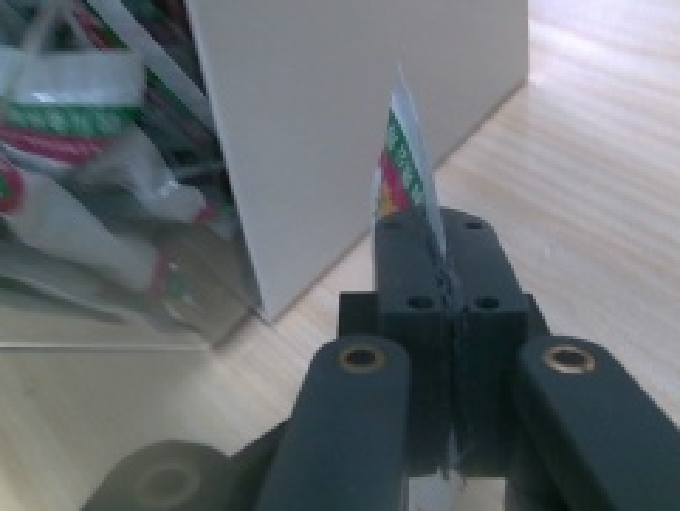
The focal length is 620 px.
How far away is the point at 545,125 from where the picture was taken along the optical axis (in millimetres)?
206

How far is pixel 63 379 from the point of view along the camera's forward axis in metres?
0.201

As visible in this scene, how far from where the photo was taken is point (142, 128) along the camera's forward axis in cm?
13.4

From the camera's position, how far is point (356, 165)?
0.177m

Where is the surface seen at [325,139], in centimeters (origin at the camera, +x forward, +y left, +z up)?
(16.2, 0.4, 3.1)

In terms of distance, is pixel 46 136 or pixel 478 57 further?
pixel 478 57

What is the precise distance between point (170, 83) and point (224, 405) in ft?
0.307

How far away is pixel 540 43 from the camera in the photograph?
0.229m

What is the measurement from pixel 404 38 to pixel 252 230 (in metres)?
0.066

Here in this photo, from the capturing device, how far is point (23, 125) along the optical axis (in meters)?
0.122

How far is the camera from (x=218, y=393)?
0.183 metres

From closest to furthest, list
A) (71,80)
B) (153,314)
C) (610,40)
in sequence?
(71,80) → (153,314) → (610,40)

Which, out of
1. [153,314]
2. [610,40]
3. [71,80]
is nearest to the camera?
[71,80]

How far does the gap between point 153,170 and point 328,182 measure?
49mm

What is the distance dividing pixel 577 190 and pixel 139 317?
0.440ft

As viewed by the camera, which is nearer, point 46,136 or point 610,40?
point 46,136

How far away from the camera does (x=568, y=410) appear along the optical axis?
62 millimetres

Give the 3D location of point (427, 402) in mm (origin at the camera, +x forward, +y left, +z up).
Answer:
(82, -12, -19)

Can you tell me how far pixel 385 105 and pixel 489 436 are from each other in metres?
0.113

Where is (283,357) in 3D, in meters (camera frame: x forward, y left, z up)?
(0.184, 0.016, -0.030)

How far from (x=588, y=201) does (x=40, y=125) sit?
15.0 centimetres

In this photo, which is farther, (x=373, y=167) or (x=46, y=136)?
(x=373, y=167)

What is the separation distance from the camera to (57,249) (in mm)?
138
